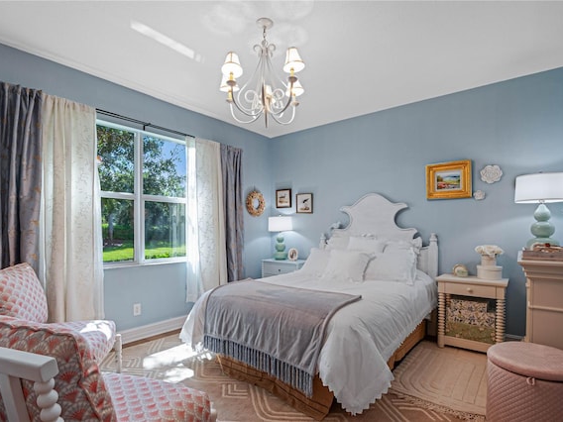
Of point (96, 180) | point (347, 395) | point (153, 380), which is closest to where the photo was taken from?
point (153, 380)

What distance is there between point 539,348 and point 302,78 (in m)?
2.80

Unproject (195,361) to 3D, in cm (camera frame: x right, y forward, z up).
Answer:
(-76, 276, -133)

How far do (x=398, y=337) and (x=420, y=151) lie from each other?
89.7 inches

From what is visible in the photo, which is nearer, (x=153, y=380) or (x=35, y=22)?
(x=153, y=380)

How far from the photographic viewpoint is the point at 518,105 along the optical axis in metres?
3.10

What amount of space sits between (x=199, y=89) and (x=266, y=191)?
6.66 ft

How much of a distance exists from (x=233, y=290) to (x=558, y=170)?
10.3ft

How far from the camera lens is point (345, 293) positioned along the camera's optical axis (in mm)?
2543

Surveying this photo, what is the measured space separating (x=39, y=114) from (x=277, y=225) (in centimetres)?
302

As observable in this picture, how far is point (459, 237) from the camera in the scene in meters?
3.41

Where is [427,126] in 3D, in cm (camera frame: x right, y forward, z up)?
(170, 365, 99)

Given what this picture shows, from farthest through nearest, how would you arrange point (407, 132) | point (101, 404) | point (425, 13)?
point (407, 132), point (425, 13), point (101, 404)

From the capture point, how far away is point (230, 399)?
2160 millimetres

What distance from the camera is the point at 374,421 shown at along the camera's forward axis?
1906 millimetres

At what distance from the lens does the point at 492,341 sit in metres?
2.86

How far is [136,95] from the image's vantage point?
3.36 meters

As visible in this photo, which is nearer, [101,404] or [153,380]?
[101,404]

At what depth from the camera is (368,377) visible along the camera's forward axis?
185 cm

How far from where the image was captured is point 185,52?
2655 millimetres

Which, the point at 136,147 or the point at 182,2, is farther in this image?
the point at 136,147

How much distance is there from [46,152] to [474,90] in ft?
13.8

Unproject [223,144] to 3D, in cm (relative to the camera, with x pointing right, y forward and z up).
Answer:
(-80, 430, 92)
